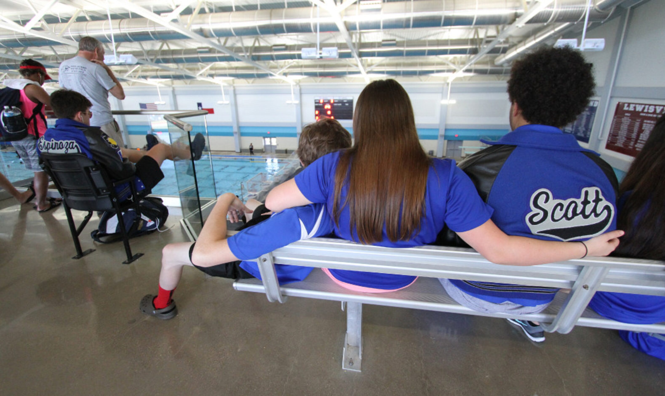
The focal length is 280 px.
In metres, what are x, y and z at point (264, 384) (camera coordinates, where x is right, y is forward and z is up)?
(-0.30, 1.26, -0.83)

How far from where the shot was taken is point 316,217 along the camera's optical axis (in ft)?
3.32

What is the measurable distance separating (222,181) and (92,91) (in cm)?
1055

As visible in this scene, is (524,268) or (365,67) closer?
(524,268)

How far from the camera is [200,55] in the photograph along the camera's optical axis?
33.4 ft

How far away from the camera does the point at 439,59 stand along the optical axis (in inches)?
436

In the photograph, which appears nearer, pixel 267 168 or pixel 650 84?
pixel 650 84

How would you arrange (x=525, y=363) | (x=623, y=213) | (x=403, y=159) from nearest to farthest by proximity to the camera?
(x=403, y=159) → (x=623, y=213) → (x=525, y=363)

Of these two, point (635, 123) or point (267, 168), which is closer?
point (635, 123)

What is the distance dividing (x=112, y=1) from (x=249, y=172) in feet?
29.7

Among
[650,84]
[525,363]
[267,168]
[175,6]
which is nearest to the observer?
[525,363]

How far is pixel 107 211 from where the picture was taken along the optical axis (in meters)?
2.49

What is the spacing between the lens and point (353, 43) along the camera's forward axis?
29.2 ft

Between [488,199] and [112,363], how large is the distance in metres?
1.80

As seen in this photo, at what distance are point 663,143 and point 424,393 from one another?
132cm

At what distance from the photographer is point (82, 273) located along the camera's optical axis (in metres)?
2.04

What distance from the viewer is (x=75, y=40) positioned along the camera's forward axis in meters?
7.23

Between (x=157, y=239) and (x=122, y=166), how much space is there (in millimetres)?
757

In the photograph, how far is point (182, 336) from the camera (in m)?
1.51

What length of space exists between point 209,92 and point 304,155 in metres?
17.4

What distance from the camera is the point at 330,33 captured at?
858 centimetres

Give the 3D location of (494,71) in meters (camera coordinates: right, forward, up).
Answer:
(6.77, 11.88, 5.26)

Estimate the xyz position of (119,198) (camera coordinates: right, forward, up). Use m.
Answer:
(-1.74, 2.33, 0.00)
